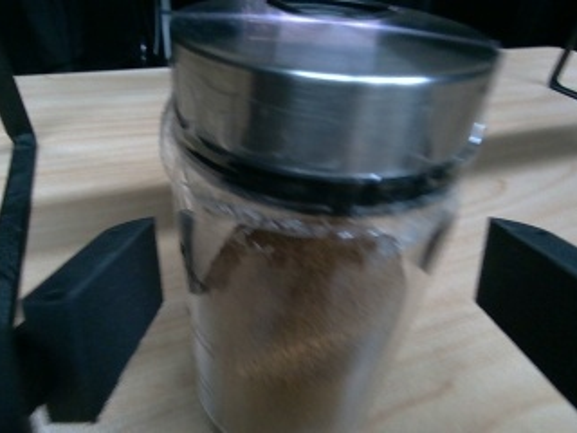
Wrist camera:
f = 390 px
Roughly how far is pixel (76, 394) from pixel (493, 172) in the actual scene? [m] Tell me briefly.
Looks like 0.310 m.
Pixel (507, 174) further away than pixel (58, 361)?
Yes
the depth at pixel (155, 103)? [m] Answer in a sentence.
I'd say 0.350 m.
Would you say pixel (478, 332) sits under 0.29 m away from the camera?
Yes
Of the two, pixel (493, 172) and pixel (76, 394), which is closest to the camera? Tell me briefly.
Pixel (76, 394), by the look of it.
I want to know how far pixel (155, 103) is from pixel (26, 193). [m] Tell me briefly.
About 0.153 m apart.
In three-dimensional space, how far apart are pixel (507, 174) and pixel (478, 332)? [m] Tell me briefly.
~0.166 m
